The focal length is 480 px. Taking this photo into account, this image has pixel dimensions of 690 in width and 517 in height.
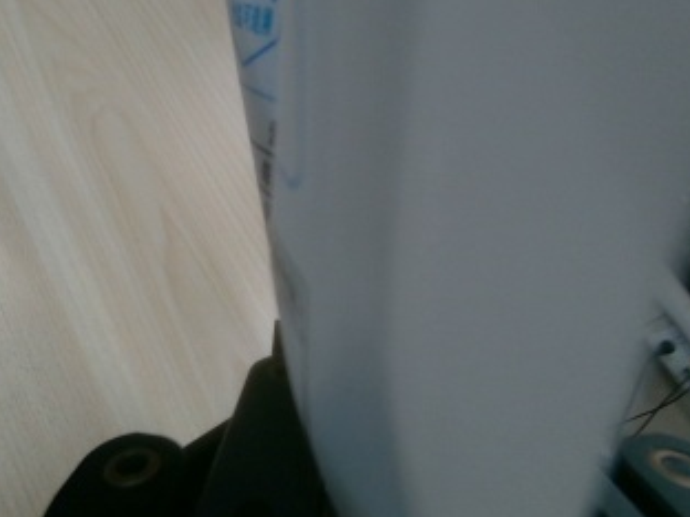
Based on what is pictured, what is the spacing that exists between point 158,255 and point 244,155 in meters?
0.120

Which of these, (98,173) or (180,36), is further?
(180,36)

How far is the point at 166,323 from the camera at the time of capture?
19.8cm

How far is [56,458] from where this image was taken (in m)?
0.142

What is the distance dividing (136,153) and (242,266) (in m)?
0.081

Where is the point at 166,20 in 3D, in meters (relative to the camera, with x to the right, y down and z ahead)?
(-0.133, -0.177, 0.347)

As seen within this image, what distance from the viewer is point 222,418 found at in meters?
0.192

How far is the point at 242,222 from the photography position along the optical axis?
27.2 centimetres

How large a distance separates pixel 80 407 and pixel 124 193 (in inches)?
4.25

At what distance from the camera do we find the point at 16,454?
0.443 ft

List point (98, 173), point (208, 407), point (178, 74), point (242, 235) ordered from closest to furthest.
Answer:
1. point (208, 407)
2. point (98, 173)
3. point (242, 235)
4. point (178, 74)

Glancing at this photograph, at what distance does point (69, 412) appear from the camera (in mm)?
152

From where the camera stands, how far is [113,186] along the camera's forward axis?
8.69 inches

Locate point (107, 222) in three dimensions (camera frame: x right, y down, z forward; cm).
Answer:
(-10.6, -1.6, 20.6)

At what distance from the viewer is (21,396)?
14.4cm

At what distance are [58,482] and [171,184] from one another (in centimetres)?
15.5

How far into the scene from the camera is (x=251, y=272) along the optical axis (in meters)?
0.253

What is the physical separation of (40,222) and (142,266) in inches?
1.73

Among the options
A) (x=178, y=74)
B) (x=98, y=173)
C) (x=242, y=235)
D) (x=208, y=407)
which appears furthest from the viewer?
(x=178, y=74)

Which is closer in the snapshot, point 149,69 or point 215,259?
point 215,259

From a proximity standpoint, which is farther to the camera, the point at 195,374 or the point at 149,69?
the point at 149,69

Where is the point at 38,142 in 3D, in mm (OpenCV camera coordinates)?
(-138, -52, 204)

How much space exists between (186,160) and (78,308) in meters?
0.122
